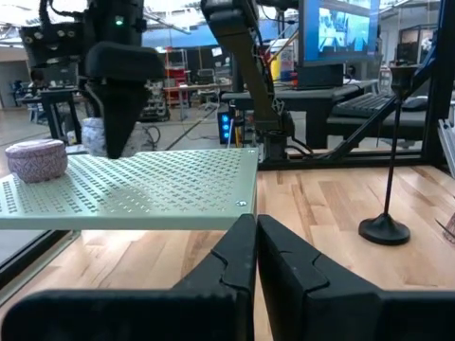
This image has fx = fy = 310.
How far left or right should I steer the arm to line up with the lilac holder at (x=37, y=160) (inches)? Left 9.7 inches.
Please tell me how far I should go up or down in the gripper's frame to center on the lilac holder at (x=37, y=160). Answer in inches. Down 2.3 inches.
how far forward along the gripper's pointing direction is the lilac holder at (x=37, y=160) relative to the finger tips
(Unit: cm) Around 26.2 centimeters.
